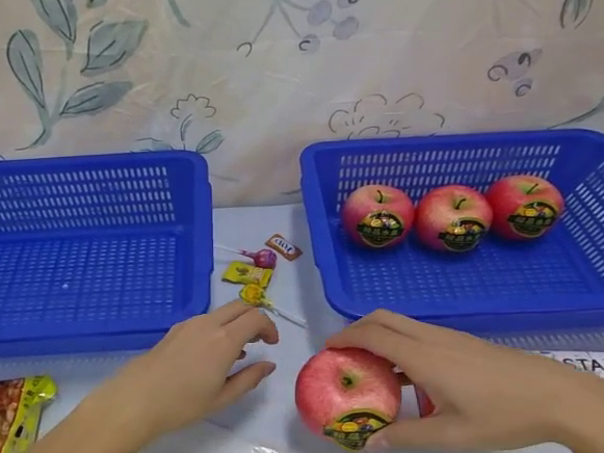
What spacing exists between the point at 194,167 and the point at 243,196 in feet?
0.414

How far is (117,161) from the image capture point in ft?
1.855

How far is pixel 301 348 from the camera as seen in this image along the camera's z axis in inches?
19.03

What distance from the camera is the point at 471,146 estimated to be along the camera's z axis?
626 millimetres

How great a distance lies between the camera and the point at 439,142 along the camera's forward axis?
0.620m

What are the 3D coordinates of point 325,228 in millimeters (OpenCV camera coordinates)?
(22, 3, 470)

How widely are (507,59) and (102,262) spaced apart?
49.9cm

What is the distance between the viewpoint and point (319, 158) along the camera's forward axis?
559mm

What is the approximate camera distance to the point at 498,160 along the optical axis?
63.1 cm

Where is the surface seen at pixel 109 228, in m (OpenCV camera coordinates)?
(-0.244, 0.001, 0.599)

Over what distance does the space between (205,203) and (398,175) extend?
24.9 centimetres

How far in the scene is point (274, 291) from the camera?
1.773 feet

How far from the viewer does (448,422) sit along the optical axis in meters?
0.311

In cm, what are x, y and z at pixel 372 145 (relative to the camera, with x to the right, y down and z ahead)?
(7.9, -10.2, 60.0)

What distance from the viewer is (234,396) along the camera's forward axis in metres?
0.364

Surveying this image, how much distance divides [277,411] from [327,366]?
0.116 meters
